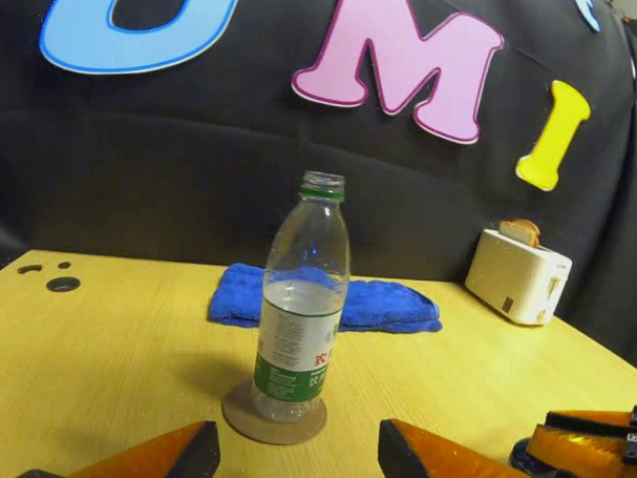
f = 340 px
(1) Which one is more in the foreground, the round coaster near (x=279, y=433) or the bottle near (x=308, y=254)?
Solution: the bottle
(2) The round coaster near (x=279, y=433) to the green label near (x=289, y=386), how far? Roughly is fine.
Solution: ~2 in
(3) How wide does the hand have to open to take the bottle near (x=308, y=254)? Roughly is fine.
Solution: ~2 in
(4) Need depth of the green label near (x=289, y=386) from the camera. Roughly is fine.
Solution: ~9 in
